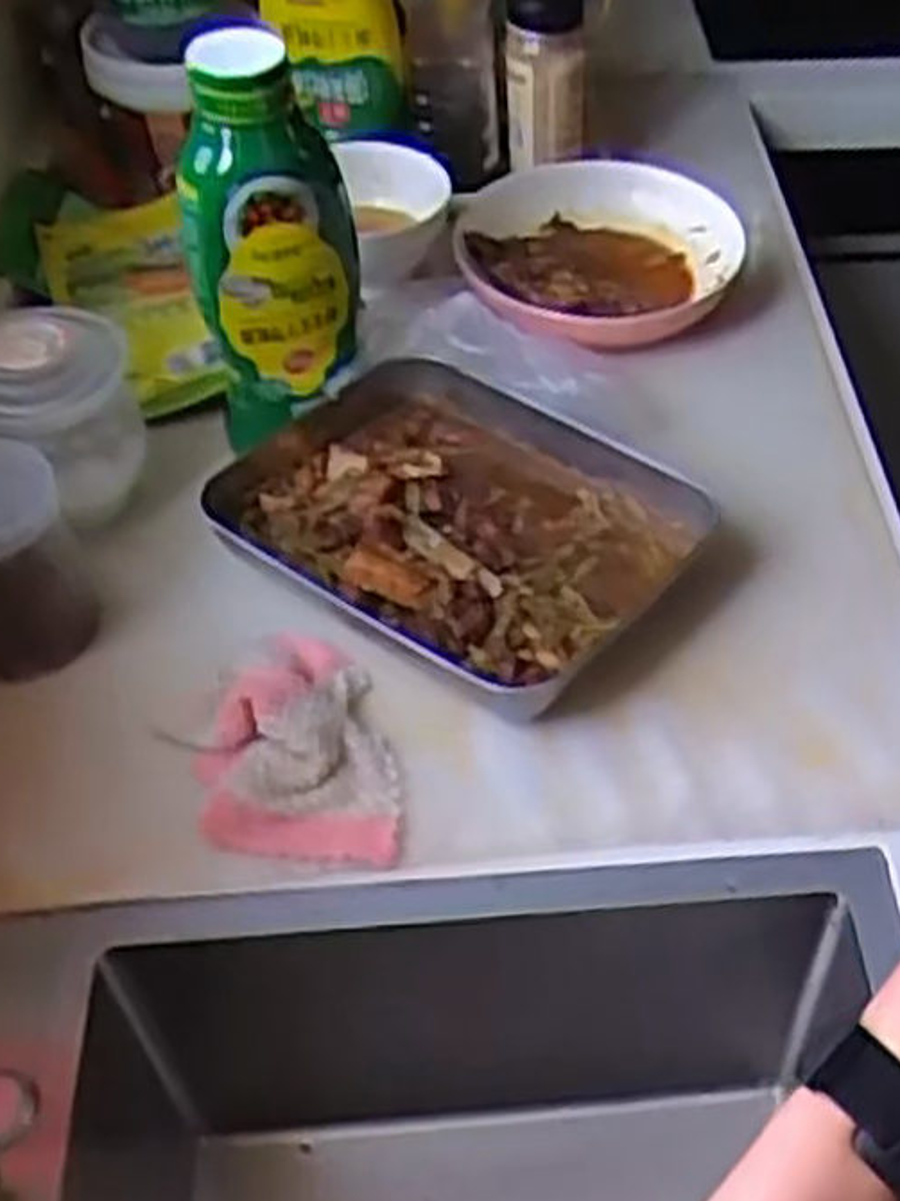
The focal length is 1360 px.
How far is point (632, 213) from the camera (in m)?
0.974
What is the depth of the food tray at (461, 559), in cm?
80.7
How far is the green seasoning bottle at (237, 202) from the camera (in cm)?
79.1
